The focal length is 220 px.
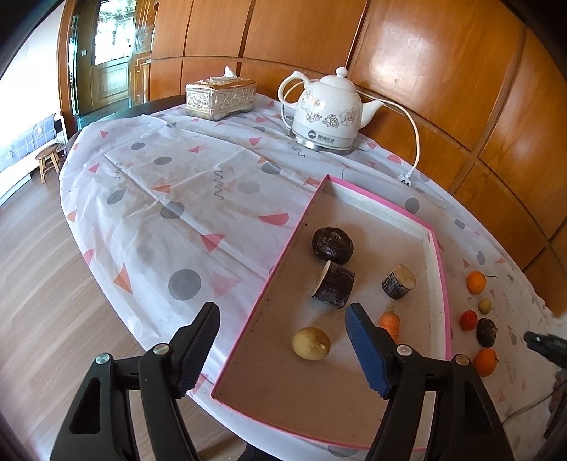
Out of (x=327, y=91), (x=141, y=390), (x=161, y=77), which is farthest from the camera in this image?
(x=161, y=77)

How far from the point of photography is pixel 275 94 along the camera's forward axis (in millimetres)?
582

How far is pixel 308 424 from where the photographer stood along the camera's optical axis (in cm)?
12.2

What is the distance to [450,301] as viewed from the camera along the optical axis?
236mm

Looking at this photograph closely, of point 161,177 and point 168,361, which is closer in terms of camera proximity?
point 168,361

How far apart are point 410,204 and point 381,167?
0.508 ft

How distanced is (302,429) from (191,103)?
26.07 inches

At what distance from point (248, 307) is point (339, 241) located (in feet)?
0.37

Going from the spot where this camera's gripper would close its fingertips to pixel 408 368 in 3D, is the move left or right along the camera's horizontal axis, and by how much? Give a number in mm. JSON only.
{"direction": "right", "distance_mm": 45}

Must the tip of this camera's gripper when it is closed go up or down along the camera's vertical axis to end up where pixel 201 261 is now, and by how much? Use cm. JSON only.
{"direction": "up", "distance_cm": 2.0}

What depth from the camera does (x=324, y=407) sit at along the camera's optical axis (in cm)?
13.2

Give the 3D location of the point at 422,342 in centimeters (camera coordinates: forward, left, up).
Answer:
(18.3, -15.2, -10.4)

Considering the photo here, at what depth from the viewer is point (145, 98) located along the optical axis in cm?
96.5

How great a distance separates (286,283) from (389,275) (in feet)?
0.37

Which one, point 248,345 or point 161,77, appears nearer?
point 248,345

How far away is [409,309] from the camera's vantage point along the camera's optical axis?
20.9 cm

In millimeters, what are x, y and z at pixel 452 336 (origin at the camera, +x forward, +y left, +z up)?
(198, -220, -116)

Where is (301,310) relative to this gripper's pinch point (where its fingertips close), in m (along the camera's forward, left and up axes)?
(0.056, -0.018, -0.022)

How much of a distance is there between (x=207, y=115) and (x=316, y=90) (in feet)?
0.91

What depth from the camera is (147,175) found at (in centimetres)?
27.5

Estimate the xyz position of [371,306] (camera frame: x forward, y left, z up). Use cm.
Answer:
(20.3, -9.2, -6.2)

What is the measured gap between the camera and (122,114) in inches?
17.98

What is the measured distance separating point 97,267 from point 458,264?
1.823 ft

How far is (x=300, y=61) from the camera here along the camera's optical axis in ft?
1.52

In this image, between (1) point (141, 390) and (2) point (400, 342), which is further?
(2) point (400, 342)

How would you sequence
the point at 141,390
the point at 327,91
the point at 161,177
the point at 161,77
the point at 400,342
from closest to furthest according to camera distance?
1. the point at 141,390
2. the point at 400,342
3. the point at 161,177
4. the point at 327,91
5. the point at 161,77

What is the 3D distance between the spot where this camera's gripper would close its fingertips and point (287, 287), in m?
0.07
